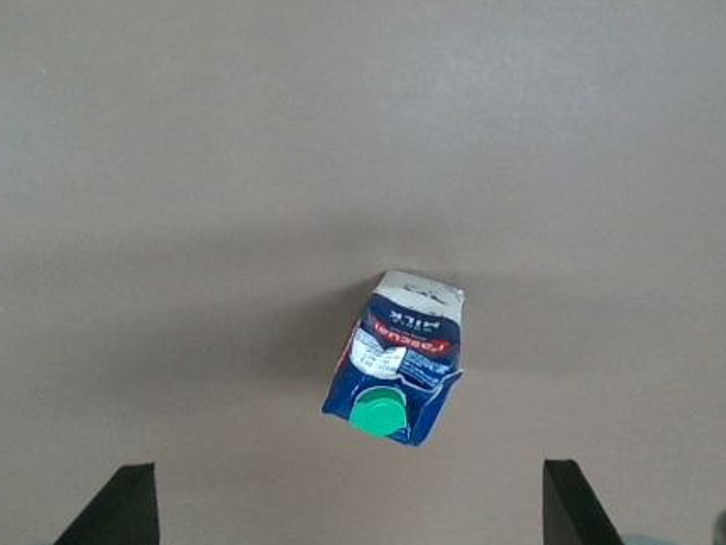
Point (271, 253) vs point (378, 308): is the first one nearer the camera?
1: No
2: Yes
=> 1
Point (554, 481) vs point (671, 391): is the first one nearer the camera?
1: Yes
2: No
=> 1
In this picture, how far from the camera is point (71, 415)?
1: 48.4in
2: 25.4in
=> 2
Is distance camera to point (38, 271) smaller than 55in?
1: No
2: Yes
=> 2
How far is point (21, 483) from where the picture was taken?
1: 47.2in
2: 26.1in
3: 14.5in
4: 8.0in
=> 2
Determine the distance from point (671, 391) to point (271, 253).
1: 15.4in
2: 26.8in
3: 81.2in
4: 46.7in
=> 1
